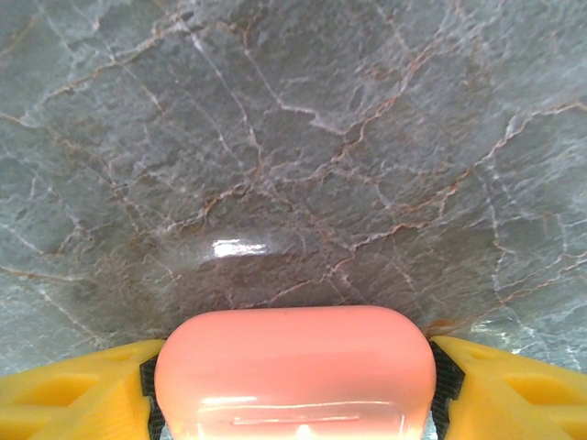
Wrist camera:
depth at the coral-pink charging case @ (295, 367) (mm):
69
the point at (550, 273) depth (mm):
80
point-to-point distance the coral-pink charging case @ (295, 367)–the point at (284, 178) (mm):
36
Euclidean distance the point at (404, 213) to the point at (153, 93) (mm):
52
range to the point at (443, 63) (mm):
59
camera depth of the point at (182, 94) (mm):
62
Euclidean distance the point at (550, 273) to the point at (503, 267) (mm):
11
